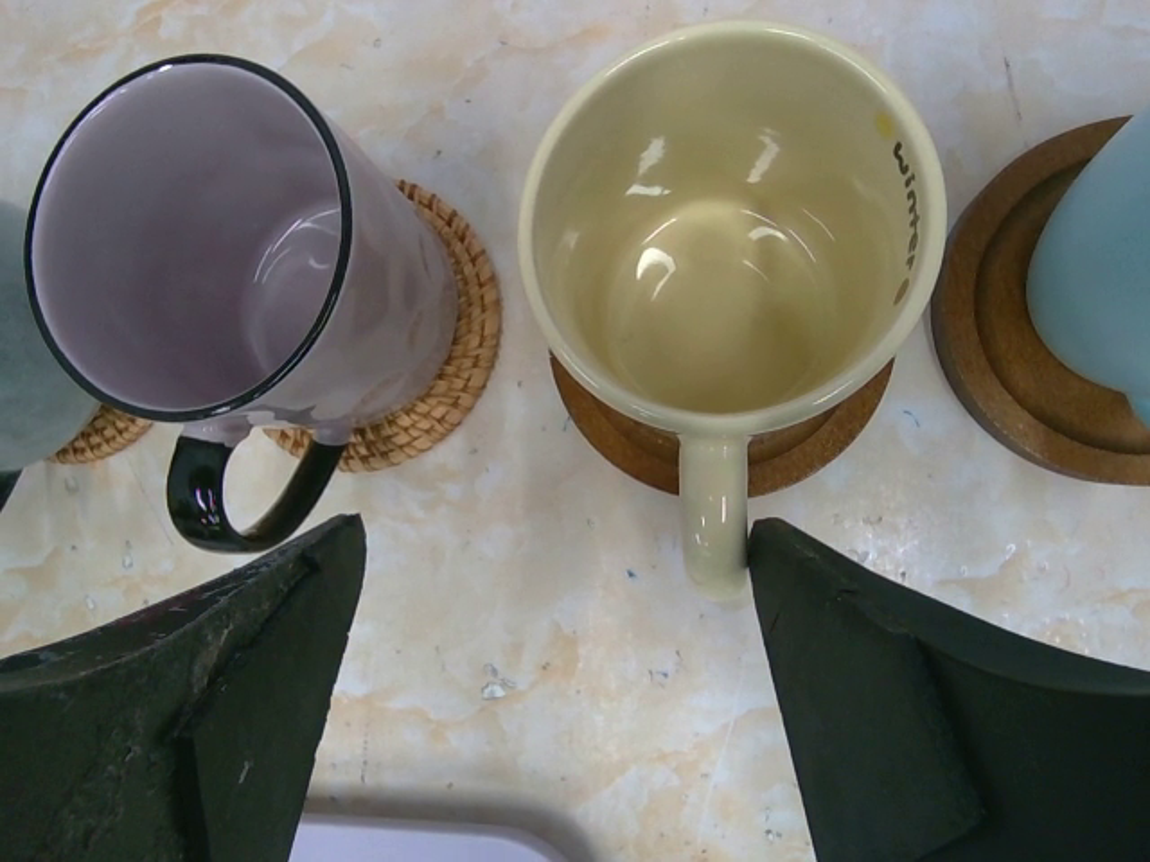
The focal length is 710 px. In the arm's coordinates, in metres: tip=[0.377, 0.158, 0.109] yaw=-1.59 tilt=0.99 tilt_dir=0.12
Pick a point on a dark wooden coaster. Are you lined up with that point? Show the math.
Dark wooden coaster: at (784, 457)
Going straight down, the gripper lands at: (614, 524)
Gap right in the image ~ 0.054 m
Gap up in the image ~ 0.022 m
Image right, in the arm's axes = (cos(yaw), sin(yaw)) = (cos(-1.59), sin(-1.59)) = (-0.019, -1.000)
Image up, in the arm's axes = (-sin(yaw), cos(yaw)) = (1.000, -0.019)
Move = gap right * image right + gap up * image up = 0.054 * (-0.019, -1.000) + 0.022 * (1.000, -0.019) = (0.021, -0.054) m
Goal = tip + move = (0.377, 0.158) + (0.021, -0.054) = (0.398, 0.104) m
Length of the move = sqrt(0.021**2 + (-0.054)**2) = 0.058 m
Lined up (within 0.02 m)? 0.058 >= 0.02, so no
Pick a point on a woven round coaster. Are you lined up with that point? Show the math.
Woven round coaster: at (417, 426)
Going straight down, the gripper lands at: (614, 524)
Gap right in the image ~ -0.069 m
Gap up in the image ~ 0.034 m
Image right, in the arm's axes = (cos(yaw), sin(yaw)) = (cos(-1.59), sin(-1.59)) = (-0.019, -1.000)
Image up, in the arm's axes = (-sin(yaw), cos(yaw)) = (1.000, -0.019)
Move = gap right * image right + gap up * image up = -0.069 * (-0.019, -1.000) + 0.034 * (1.000, -0.019) = (0.035, 0.068) m
Goal = tip + move = (0.377, 0.158) + (0.035, 0.068) = (0.412, 0.226) m
Length of the move = sqrt(0.035**2 + 0.068**2) = 0.076 m
Lined up (within 0.02 m)? 0.076 >= 0.02, so no
